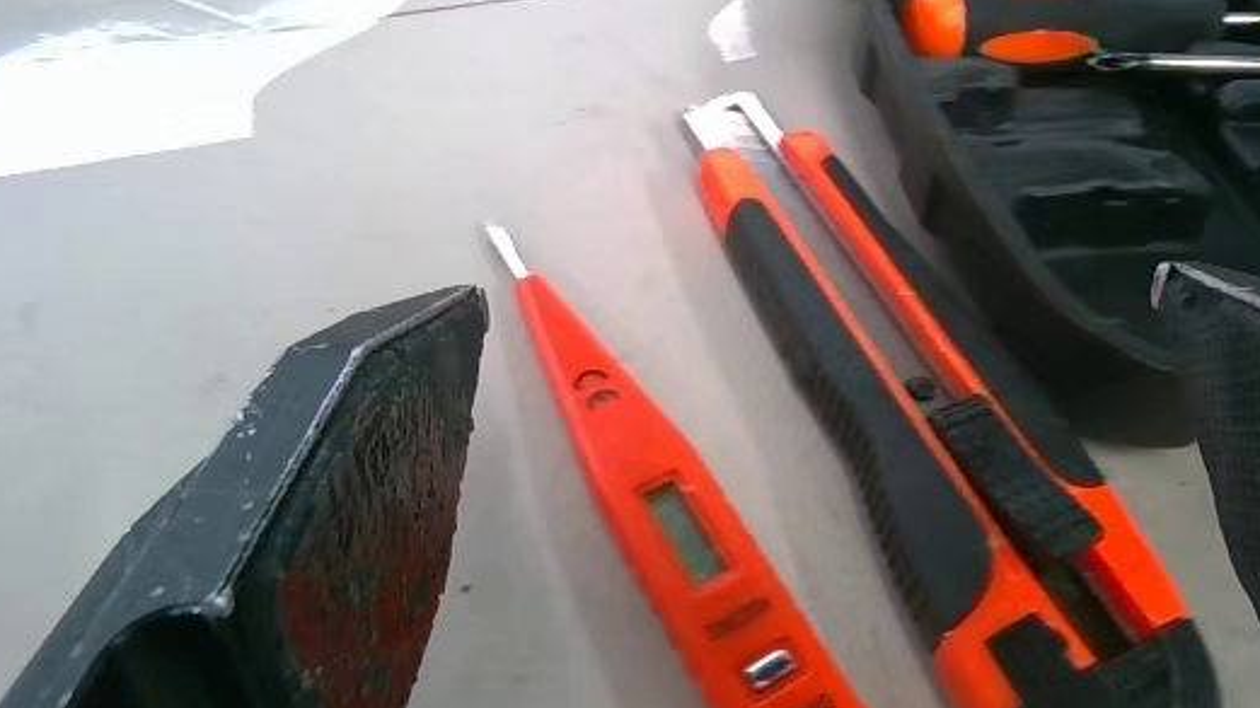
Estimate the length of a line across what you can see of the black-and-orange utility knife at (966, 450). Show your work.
Physical size ≈ 3.3 cm
Endpoints: (865, 501), (1051, 408)
Size in the image = √((1051 − 865)² + (501 − 408)²) = 208 px
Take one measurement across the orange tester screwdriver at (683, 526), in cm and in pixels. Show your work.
Physical size ≈ 1.6 cm
Endpoints: (627, 559), (726, 502)
Size in the image = √((726 − 627)² + (559 − 502)²) = 114 px
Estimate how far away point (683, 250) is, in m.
0.18
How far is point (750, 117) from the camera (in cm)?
20.6
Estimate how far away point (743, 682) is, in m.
0.12
